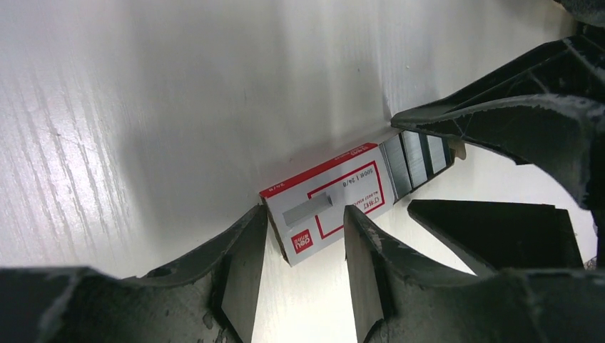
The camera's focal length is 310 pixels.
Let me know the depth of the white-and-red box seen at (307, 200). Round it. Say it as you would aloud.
Fifteen centimetres.
